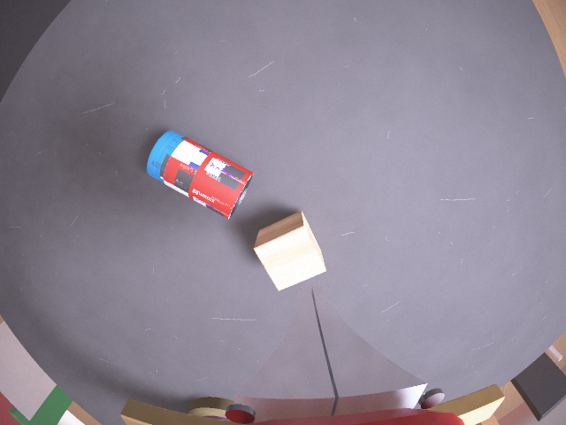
Tell me if the cube at pixel (289,251) is farther away than the spot at (145,192). Reply YES or NO.
Answer:
NO
What distance separates the spot at (159,150) from the camera, in centimeters? Tell me briefly.
Answer:
13.6 cm from the camera.
So how far is the spot at (495,359) from the battery at pixel (199,173), in centimeters? Tell me briefly.
Answer:
Around 42.3 cm.
So how far away from us is the spot at (155,85) in this picture, in centimeters? Tell me briefly.
Answer:
15.5 cm from the camera.
I'm trying to tell which is farther from the camera, the spot at (174,277) or the spot at (240,61). Answer in a sentence.
Answer:
That's the spot at (174,277).
Next, the distance between the cube at pixel (289,251) and the spot at (516,249). Answer in centimeters. Tell me briefly.
Answer:
Just about 23.7 cm.
Depth to the battery at pixel (199,173), please. Answer in centimeters. Answer in a sentence.
Answer:
The camera is 14.0 cm from the battery at pixel (199,173).
Calculate the distance from the spot at (174,277) to the spot at (155,85). Answer in centimeters. Tell me briefly.
Answer:
Around 15.2 cm, point to point.
